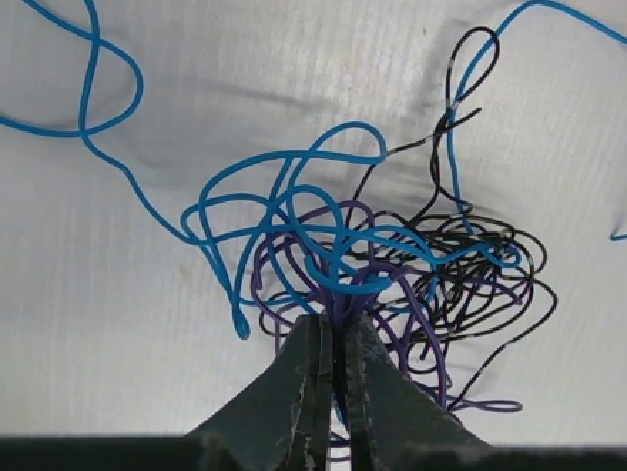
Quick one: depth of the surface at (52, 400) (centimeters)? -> 22.9 centimeters
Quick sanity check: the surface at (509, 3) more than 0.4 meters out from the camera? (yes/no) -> no
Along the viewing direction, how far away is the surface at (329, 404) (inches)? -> 3.6 inches
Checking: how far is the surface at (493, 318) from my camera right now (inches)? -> 9.7 inches
